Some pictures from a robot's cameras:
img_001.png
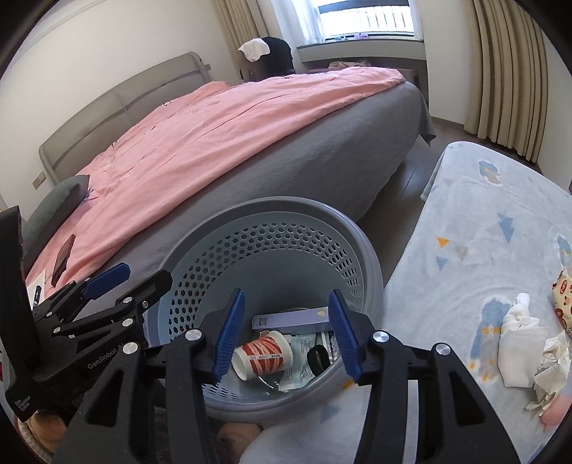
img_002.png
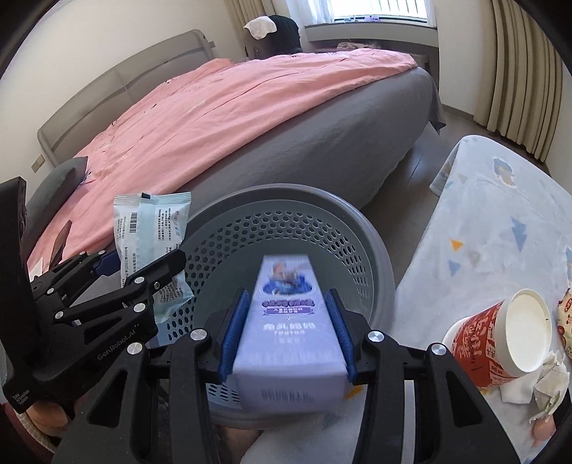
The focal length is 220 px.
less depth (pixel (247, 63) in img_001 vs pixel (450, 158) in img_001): pixel (450, 158) in img_001
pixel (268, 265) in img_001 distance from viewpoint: 362 mm
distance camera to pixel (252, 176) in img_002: 314 mm
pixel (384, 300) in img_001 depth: 177 mm
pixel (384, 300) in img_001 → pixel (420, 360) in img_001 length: 119 mm
